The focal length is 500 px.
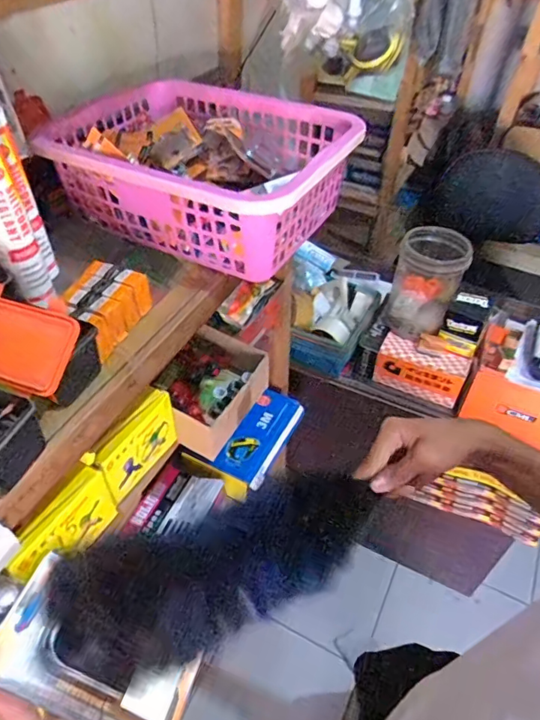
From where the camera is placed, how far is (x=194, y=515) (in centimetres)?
91.7

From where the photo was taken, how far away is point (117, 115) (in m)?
0.806

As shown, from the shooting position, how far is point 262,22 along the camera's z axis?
1220 millimetres

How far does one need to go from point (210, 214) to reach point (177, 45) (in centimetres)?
84.8

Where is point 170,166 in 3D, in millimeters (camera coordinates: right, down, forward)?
(-144, -282, 725)

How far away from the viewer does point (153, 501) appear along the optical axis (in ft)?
3.101

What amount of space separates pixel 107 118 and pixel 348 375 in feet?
2.283

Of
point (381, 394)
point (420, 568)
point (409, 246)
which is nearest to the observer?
point (409, 246)

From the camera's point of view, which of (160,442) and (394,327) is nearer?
(160,442)

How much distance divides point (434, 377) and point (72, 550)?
2.491ft

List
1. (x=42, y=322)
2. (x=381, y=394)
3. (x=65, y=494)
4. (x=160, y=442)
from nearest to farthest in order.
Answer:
(x=42, y=322) → (x=65, y=494) → (x=160, y=442) → (x=381, y=394)

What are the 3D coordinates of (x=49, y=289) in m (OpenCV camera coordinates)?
(-0.276, -0.088, 0.622)

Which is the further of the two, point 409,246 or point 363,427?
point 363,427

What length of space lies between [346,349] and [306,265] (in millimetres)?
218

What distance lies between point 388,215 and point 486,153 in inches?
18.42

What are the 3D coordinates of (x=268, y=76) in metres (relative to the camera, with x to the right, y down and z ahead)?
(-0.005, -0.820, 1.439)

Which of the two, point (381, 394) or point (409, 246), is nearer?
point (409, 246)

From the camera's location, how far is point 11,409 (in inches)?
18.20

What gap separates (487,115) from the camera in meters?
2.499

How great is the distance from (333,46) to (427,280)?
490 millimetres

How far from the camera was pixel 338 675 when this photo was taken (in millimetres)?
1345

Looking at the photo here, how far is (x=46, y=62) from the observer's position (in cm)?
81.2

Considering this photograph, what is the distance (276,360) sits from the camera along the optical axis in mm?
1095
